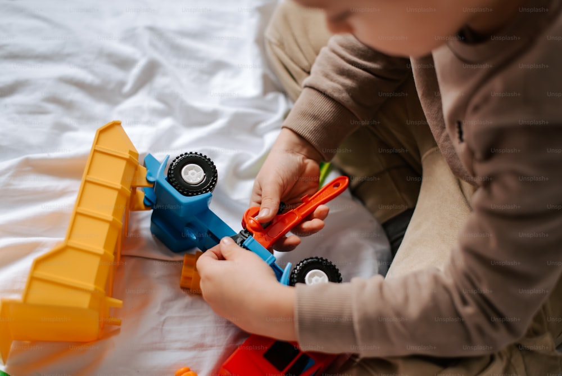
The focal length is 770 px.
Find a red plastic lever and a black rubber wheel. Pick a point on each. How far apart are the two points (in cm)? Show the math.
Red plastic lever: at (290, 215), depth ~ 70.9 cm
Black rubber wheel: at (315, 272), depth ~ 67.3 cm
Gap across the image ~ 5.2 cm
Depth gap = 70.9 - 67.3 = 3.6 cm
Distance = sqrt(gap across the image**2 + depth gap**2) = sqrt(5.2**2 + 3.6**2) = 6.3 cm
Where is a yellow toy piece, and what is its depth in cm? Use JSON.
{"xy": [191, 273], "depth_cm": 70.2}
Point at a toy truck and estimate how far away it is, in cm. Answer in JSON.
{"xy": [208, 228], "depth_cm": 69.5}
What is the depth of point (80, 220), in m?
0.650
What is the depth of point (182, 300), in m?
0.705
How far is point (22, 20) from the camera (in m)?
0.845
